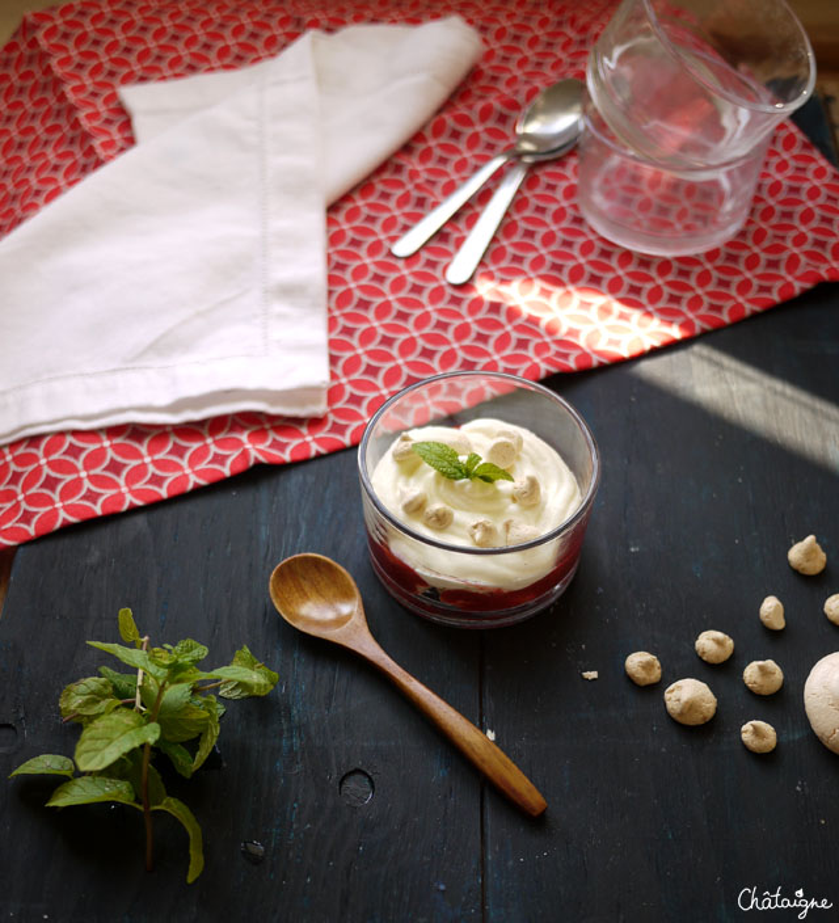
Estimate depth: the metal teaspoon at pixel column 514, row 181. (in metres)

0.718

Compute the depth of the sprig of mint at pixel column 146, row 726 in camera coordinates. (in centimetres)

48.9

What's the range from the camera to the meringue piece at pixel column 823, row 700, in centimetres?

54.8

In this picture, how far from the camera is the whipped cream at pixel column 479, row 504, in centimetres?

55.8

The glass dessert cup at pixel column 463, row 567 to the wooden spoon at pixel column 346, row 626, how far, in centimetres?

5.5

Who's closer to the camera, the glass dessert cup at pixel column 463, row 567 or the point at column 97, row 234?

glass dessert cup at pixel column 463, row 567

